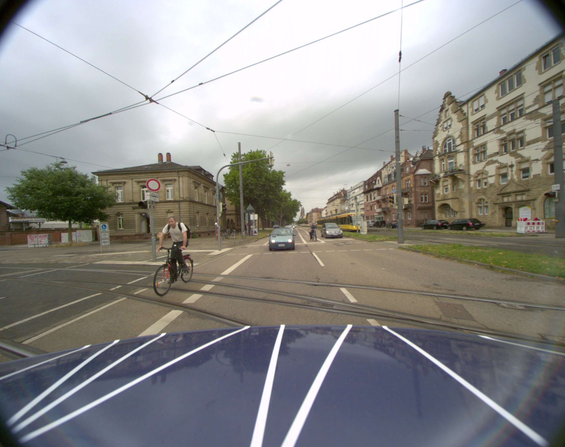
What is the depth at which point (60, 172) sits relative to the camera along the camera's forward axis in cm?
2043

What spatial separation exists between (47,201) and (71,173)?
3.85 metres

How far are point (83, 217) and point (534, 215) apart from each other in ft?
163

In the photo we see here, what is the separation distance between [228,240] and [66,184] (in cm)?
1676

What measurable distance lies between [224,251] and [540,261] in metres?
14.6

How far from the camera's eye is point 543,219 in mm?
20861

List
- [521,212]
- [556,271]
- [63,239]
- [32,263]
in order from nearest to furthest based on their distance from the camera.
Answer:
[556,271] < [32,263] < [521,212] < [63,239]

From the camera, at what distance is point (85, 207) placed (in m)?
21.9

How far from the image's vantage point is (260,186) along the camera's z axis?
36839 millimetres

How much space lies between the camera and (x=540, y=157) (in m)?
20.8

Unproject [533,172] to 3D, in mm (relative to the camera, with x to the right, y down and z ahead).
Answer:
(26912, -5739, 21322)

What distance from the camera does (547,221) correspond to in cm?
2041

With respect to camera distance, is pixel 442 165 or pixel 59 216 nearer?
pixel 59 216

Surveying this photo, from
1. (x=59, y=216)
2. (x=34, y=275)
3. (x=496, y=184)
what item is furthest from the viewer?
(x=496, y=184)

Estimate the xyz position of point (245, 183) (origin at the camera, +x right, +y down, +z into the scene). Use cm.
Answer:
(-674, -750, 3561)

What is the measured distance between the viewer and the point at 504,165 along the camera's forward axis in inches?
954

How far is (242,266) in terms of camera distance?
332 inches

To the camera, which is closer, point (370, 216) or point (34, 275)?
point (34, 275)

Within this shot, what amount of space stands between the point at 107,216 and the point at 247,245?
19.9m

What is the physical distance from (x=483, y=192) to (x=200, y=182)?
4068 centimetres

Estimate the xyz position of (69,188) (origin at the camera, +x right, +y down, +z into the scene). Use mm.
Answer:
(-22635, -3892, 20971)

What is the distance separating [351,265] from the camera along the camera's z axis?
25.4ft

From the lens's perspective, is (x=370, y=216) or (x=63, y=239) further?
(x=370, y=216)
